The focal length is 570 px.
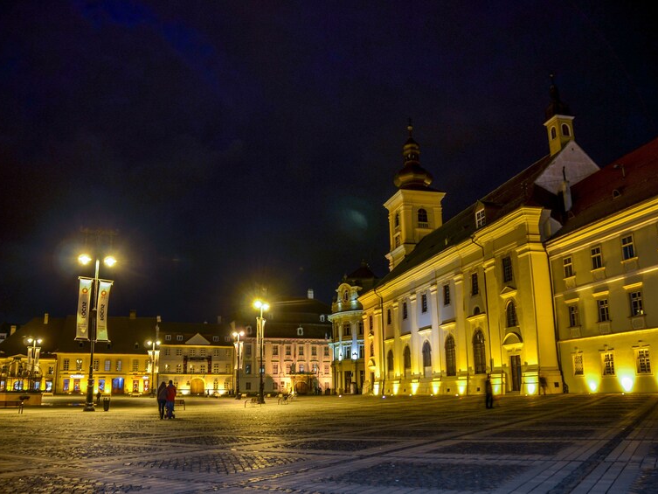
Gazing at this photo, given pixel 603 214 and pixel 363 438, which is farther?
pixel 603 214

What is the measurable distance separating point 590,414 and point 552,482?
37.8 feet

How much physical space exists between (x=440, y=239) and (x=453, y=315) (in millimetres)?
11154

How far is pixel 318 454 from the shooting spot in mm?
10482

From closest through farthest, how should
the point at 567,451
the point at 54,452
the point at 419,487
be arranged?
the point at 419,487, the point at 567,451, the point at 54,452

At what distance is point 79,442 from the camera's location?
1354cm

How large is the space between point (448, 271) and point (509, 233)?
1030 cm

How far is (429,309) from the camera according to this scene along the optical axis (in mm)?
52178

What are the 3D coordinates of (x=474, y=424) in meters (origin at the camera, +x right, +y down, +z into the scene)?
(4.09, 4.98, 16.13)

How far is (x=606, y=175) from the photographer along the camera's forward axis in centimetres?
3621

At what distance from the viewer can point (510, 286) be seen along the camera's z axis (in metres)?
37.8

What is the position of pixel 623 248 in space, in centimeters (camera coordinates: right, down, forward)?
(1577, 9, 3090)

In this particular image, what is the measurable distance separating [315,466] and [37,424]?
628 inches

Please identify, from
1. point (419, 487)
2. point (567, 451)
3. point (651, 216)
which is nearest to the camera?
point (419, 487)

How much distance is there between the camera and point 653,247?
29.0m

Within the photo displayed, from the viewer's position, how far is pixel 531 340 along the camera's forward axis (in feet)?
116

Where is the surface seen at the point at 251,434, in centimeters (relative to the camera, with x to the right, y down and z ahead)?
(-209, 504, 1531)

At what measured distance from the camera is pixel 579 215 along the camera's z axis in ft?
117

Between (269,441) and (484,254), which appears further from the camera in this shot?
(484,254)

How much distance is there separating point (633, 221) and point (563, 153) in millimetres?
11997

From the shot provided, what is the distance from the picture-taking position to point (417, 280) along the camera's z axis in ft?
182

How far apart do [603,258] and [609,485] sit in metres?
28.3

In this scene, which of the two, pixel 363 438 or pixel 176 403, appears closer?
pixel 363 438
